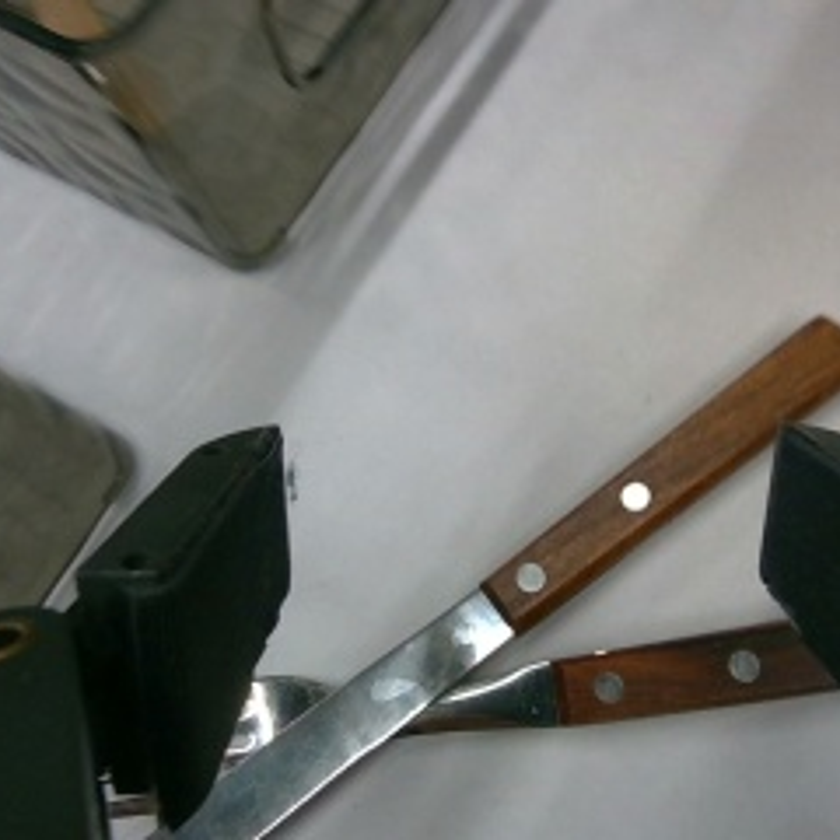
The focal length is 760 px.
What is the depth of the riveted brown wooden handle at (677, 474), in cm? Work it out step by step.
Physical span: about 1.4 cm
Endpoints: (655, 446), (696, 498)
Span in pixels = sqrt((696 - 655)^2 + (498 - 446)^2) = 66 px
Distance = focal length * physical span / span in pixels = 760 * 1.4 / 66 = 16.1 cm
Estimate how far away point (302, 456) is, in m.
0.18
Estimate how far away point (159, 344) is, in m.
0.19
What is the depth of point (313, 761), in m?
0.15
